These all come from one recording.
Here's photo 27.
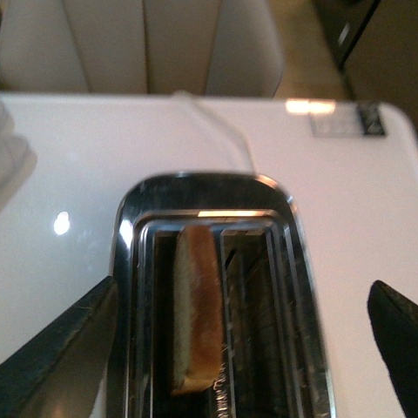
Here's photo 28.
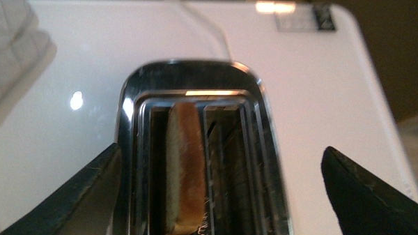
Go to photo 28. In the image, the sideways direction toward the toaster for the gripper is left.
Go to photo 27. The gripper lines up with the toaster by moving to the left.
